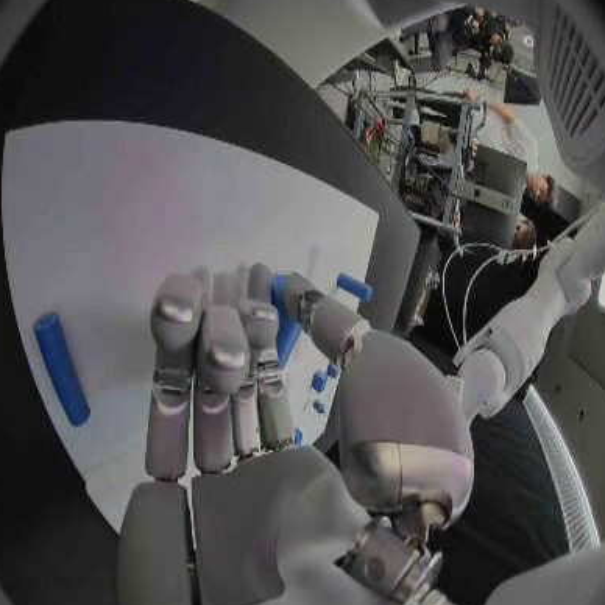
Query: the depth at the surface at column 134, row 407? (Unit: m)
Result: ~0.108 meters
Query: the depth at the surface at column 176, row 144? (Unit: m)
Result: ~0.092 meters
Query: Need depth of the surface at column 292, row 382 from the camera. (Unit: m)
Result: ~0.255 meters
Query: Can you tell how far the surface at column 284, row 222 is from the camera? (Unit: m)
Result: ~0.171 meters
